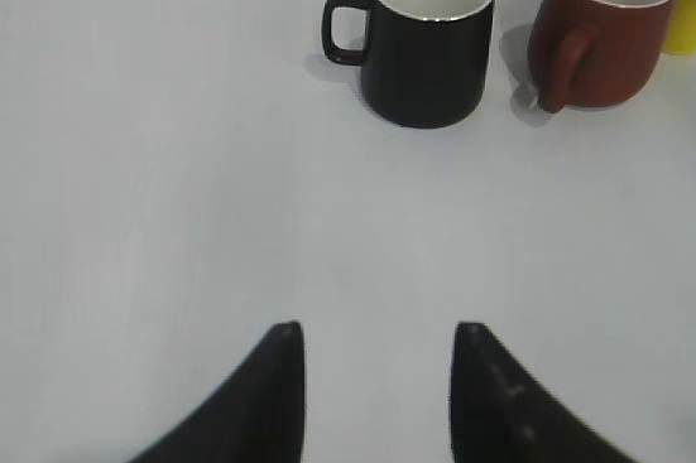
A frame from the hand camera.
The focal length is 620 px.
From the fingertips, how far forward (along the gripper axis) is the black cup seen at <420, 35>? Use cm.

29.7 cm.

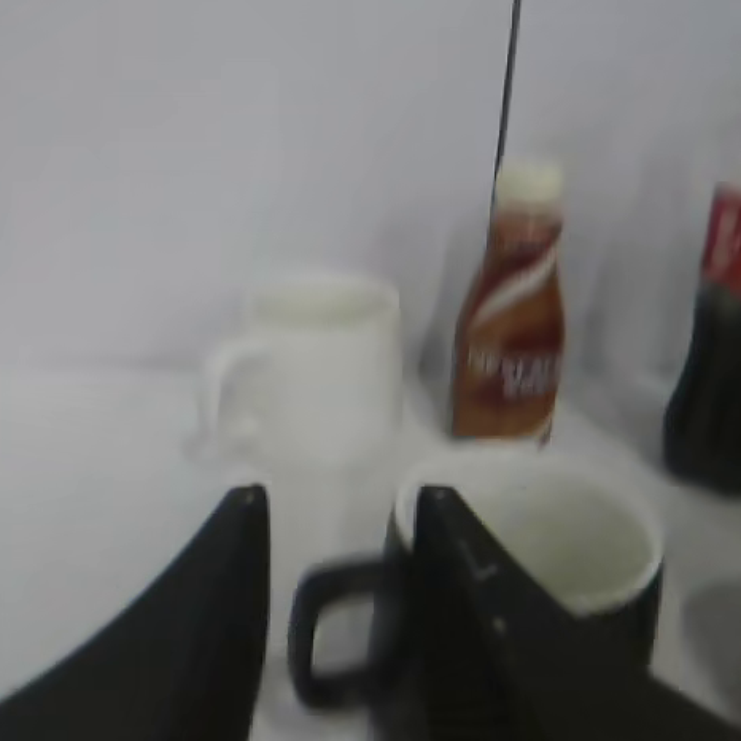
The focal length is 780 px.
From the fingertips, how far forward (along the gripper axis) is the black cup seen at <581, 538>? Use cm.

12.1 cm.

